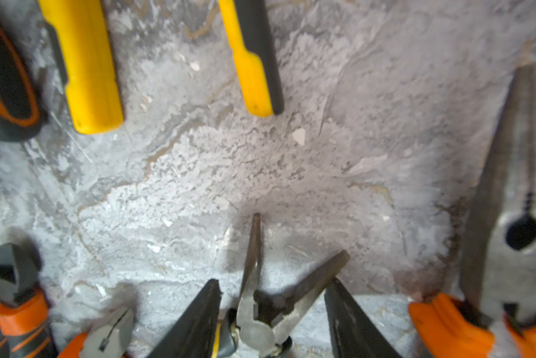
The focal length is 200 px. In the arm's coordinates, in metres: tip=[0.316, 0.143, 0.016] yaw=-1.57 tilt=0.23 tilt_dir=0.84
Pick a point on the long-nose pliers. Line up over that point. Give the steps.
Long-nose pliers: pixel (257, 328)
Spot straight below the gripper: (278, 280)
Error right in the picture ≈ -0.008 m
Error up in the picture ≈ -0.019 m
Picture right, in the arm's axes = (cos(yaw), sin(yaw)) = (cos(-1.57), sin(-1.57)) = (0.001, -1.000)
Picture up, in the arm's axes = (-sin(yaw), cos(yaw)) = (1.000, 0.001)
Move = error right · picture right + error up · picture up = -0.008 · (0.001, -1.000) + (-0.019) · (1.000, 0.001) = (-0.019, 0.008) m
Goal = tip + move = (0.316, 0.143) + (-0.019, 0.008) = (0.297, 0.151) m
Distance to move = √((-0.019)² + 0.008²) = 0.021 m
Already lined up (within 0.02 m)? 0.021 ≥ 0.02, so no
